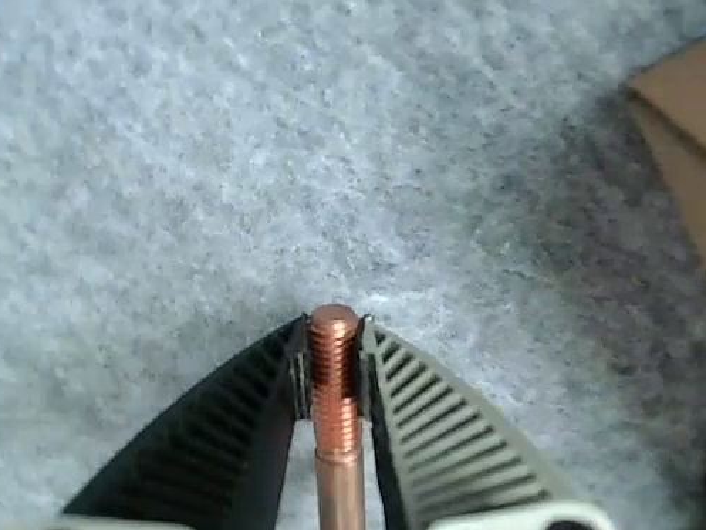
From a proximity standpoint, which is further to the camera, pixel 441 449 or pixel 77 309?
pixel 77 309

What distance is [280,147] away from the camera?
120 millimetres

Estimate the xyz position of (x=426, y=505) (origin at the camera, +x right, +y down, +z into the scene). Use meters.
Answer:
(0.010, 0.032, 0.088)

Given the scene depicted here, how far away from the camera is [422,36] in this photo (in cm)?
10.9

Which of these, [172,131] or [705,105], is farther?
[172,131]

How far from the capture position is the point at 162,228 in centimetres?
13.1

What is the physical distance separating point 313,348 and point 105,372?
5.8 cm

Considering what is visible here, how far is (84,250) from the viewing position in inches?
5.31

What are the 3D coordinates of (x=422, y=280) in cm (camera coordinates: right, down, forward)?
(1.4, 0.3, 13.2)

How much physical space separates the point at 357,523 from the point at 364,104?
9.0 cm

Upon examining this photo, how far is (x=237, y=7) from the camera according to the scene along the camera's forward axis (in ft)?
0.357

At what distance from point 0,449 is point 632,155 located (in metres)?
0.164

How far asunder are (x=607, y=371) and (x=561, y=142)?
0.053 meters

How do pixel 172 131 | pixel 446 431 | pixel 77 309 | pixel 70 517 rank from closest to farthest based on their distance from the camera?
pixel 70 517 → pixel 446 431 → pixel 172 131 → pixel 77 309

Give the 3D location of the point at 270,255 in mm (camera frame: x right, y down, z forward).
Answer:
(-17, -2, 132)

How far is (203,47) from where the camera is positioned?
11.3 centimetres

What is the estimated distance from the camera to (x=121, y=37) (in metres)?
0.113

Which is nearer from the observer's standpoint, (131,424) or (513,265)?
(513,265)

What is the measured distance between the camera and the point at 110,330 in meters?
0.144

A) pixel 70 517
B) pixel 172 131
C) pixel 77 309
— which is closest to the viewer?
pixel 70 517

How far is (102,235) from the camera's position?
0.133 m

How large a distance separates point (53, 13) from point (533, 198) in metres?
0.093

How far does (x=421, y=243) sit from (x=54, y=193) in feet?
0.245
